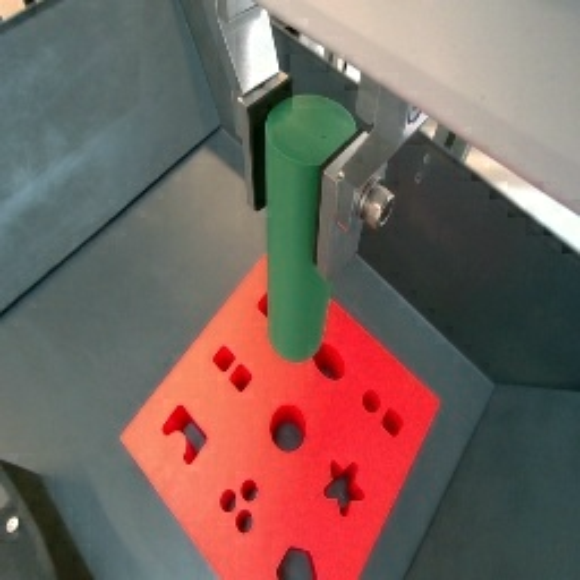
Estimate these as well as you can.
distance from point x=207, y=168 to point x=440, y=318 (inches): 15
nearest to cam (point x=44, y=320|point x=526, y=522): point x=526, y=522
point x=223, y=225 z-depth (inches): 20
